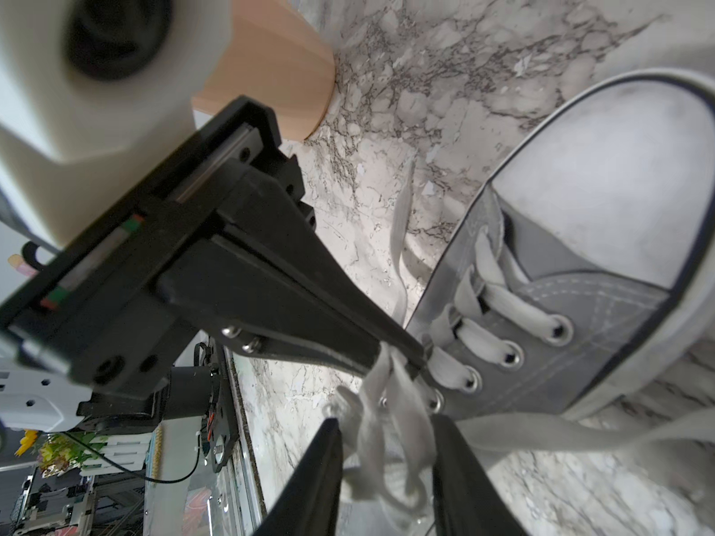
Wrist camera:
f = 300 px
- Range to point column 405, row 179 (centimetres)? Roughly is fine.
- ~22 cm.
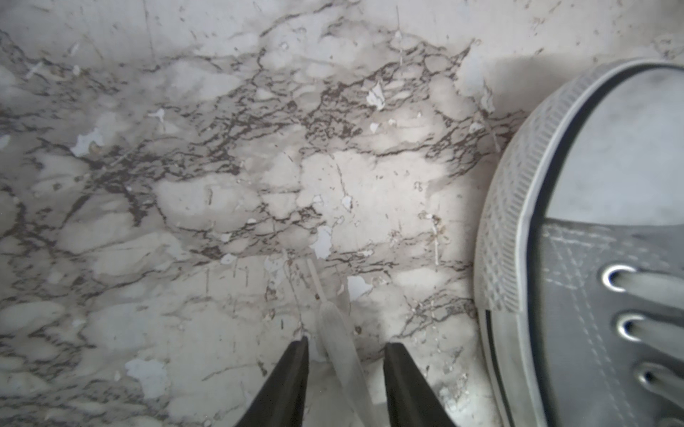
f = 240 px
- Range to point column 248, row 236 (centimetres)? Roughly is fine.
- ~10 cm.
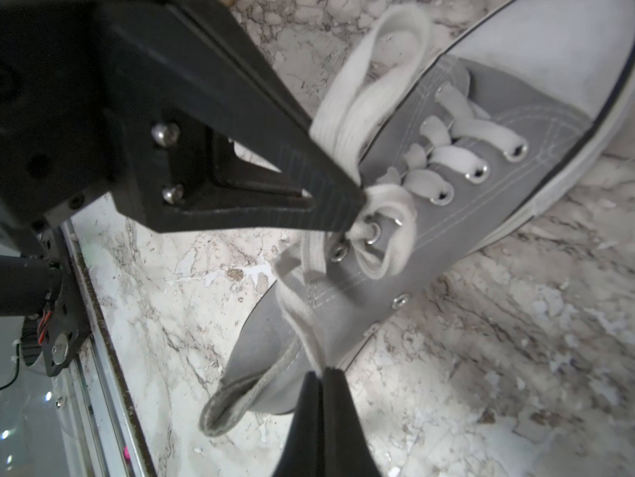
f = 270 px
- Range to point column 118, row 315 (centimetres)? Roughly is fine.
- ~28 cm.
